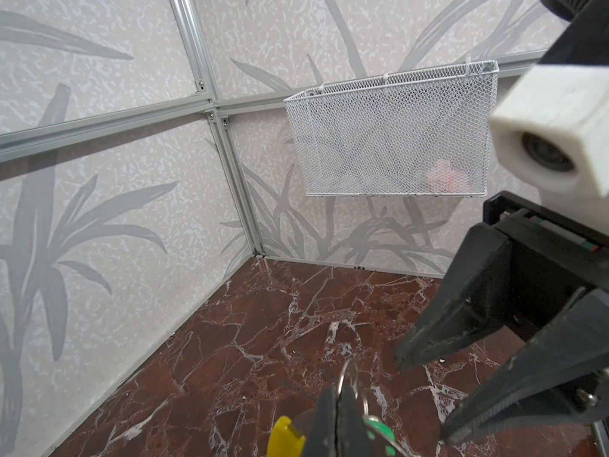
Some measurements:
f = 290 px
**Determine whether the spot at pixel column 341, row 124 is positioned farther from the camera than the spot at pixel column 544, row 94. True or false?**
True

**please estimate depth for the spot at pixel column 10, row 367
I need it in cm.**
About 46.8 centimeters

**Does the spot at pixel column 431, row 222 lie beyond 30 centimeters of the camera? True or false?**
True

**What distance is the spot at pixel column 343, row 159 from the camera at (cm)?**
About 59.5 centimeters

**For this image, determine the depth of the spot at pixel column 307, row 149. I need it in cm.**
About 61.9 centimeters

